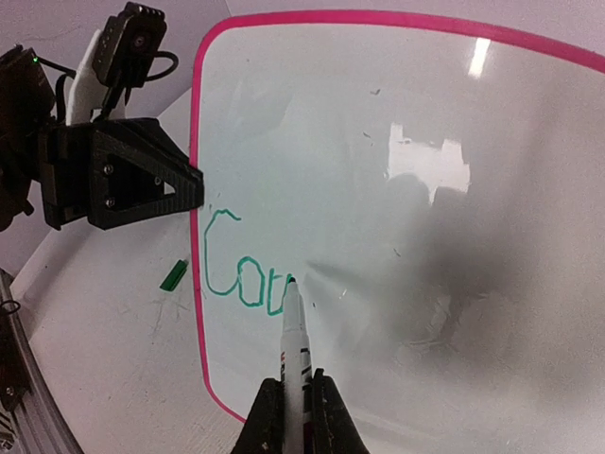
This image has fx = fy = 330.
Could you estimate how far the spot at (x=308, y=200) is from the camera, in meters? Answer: 0.14 meters
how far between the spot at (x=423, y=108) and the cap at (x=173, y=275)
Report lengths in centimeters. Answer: 34 centimeters
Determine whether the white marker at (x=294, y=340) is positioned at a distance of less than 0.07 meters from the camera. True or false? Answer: false
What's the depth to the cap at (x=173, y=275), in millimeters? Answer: 372 millimeters
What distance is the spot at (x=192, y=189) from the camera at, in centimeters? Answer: 17 centimeters
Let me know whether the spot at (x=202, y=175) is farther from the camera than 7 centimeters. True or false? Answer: true
